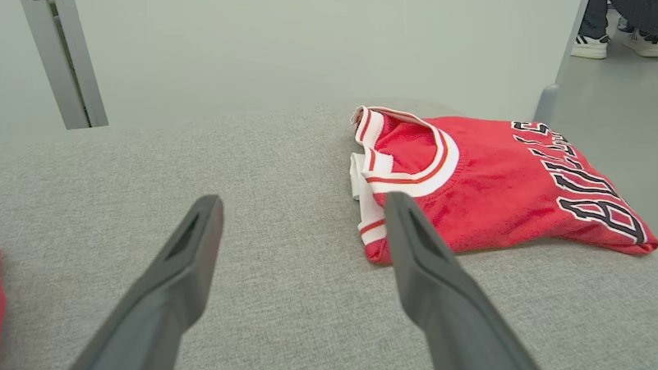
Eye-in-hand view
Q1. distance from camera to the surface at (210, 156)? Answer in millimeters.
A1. 370

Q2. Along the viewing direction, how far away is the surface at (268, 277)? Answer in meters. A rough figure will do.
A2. 0.26

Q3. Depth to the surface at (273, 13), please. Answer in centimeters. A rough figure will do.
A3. 71

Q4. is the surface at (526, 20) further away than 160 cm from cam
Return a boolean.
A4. false

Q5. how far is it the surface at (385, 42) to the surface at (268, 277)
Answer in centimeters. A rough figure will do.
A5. 67

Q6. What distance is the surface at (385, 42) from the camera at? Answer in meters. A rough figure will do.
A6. 0.81

